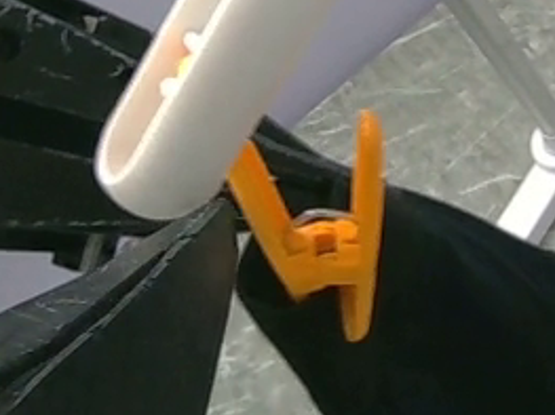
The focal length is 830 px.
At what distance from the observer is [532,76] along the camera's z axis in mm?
544

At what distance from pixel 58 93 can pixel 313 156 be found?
69 mm

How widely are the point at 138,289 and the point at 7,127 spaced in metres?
0.116

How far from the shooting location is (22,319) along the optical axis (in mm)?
100

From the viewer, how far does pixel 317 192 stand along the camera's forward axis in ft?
0.768

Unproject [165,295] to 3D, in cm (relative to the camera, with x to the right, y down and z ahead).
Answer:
(-1.4, 1.1, 11.6)

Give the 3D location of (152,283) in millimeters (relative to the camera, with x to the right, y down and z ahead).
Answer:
(-15, 9, 111)

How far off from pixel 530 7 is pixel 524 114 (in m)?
0.126

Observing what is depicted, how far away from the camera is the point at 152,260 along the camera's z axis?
4.66 inches

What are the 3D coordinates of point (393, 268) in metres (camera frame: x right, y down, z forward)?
(0.030, 0.016, 0.215)

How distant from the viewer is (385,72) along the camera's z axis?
32.14 inches

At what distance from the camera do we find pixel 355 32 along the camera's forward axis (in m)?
0.831

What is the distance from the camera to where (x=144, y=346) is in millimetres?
109

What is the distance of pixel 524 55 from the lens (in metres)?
0.533

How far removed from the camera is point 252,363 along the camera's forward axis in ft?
2.408
